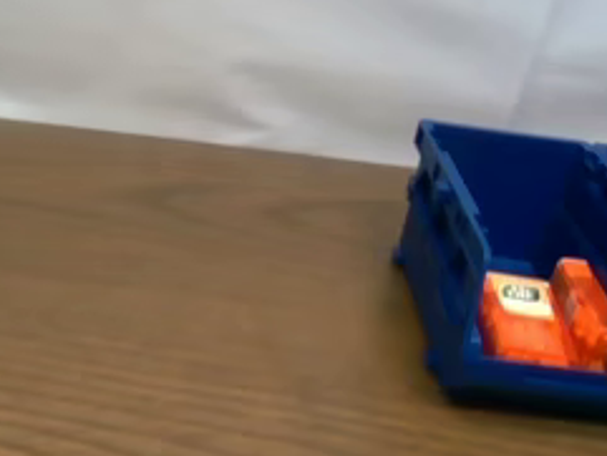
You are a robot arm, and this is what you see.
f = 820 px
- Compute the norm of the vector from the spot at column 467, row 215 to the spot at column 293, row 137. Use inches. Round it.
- 9 in
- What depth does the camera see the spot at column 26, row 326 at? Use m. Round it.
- 0.38 m
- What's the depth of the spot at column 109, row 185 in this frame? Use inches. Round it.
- 21 in
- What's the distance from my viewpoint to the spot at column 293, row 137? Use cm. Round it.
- 62 cm
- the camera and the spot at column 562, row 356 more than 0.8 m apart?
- no
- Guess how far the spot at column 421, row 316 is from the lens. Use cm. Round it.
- 44 cm
